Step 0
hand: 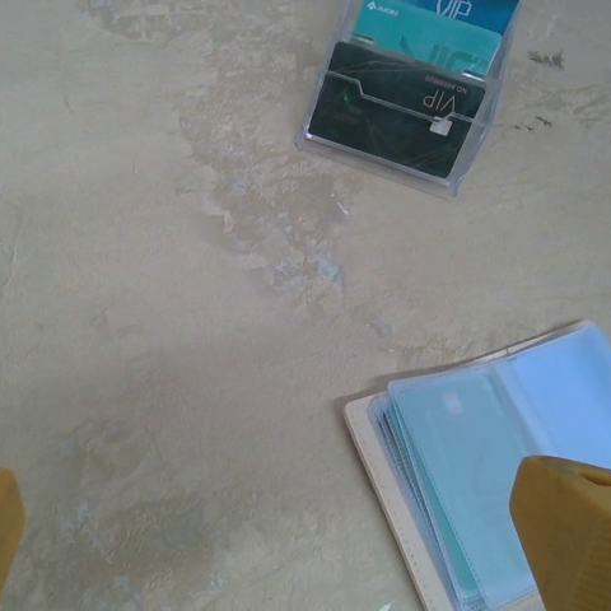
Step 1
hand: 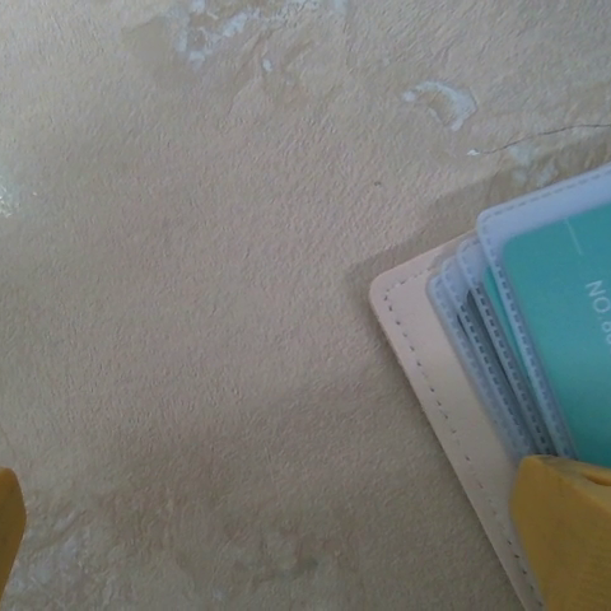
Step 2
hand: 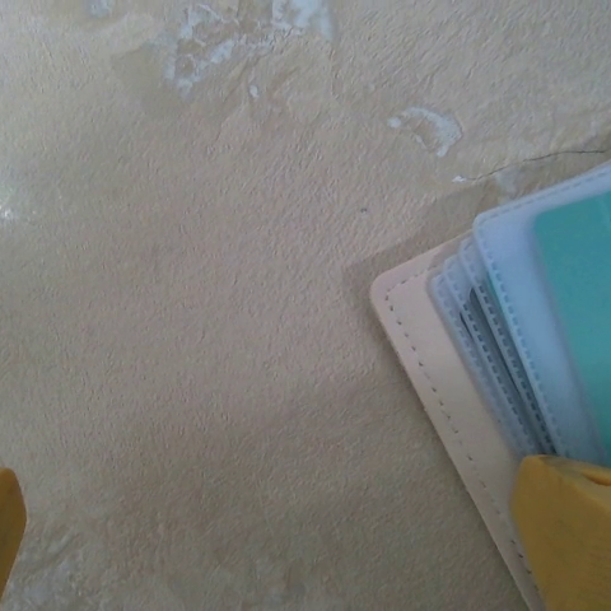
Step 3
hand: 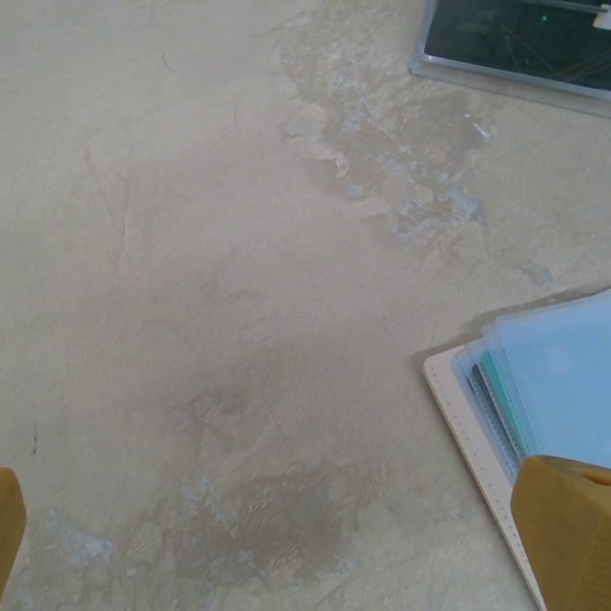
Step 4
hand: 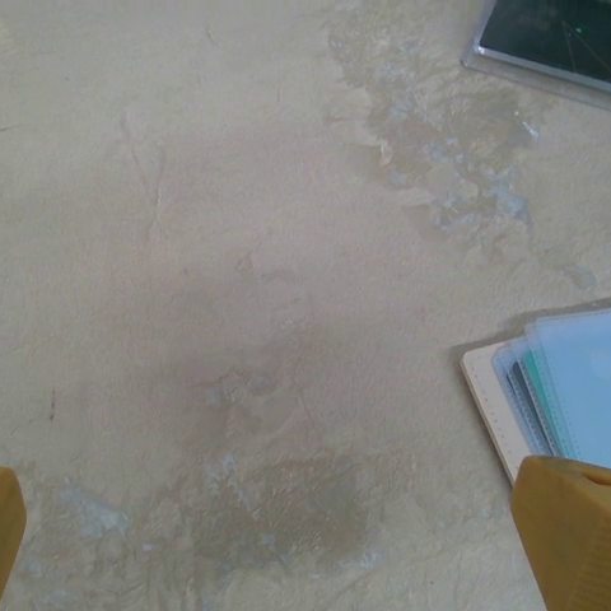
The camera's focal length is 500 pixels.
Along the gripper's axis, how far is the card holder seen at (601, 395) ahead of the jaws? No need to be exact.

86 millimetres.

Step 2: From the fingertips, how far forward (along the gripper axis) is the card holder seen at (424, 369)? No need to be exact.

18 millimetres.

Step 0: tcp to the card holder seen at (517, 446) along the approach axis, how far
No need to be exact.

112 millimetres.

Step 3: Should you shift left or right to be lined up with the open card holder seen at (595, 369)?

Right.

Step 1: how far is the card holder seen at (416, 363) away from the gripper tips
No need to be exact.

40 millimetres.

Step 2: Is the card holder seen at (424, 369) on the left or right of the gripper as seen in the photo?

Right.

